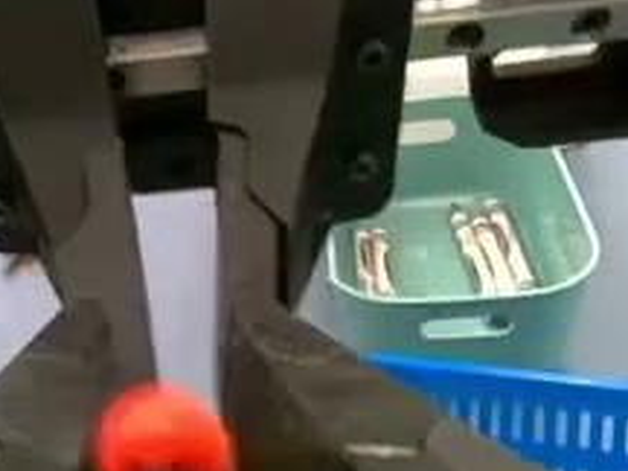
<question>Does the spot at pixel (x=545, y=141) lie beyond 100 mm of the camera? True or false?</question>
<answer>true</answer>
<question>how far between the spot at pixel (x=620, y=94) and the spot at pixel (x=361, y=434)
In millimeters, please.</question>
<answer>135 mm</answer>
<question>Where along the depth axis is the spot at pixel (x=361, y=434), counting from the camera in millimeters?</question>
<answer>75 mm</answer>
<question>In this picture, how far from the camera is the spot at pixel (x=239, y=10) in millimeters?</question>
<answer>137 mm</answer>
<question>How far away from the viewer does the spot at pixel (x=385, y=257) sit in millimeters?</question>
<answer>491 mm</answer>
<question>How much further from the lens than the spot at pixel (x=620, y=94) is the spot at pixel (x=495, y=260) in millimeters?</question>
<answer>287 mm</answer>
